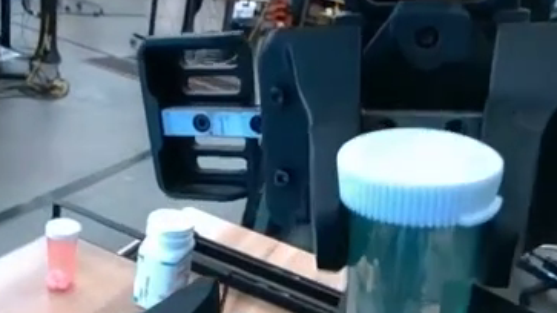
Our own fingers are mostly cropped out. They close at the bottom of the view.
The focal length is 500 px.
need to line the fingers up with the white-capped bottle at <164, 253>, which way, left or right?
left
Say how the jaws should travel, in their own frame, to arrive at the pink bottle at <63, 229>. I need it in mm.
left 209 mm, down 98 mm, forward 294 mm
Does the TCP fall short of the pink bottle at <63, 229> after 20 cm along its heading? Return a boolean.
true
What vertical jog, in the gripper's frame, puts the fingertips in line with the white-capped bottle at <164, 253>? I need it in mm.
down 117 mm
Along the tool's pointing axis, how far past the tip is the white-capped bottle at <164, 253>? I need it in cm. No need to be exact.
around 29 cm
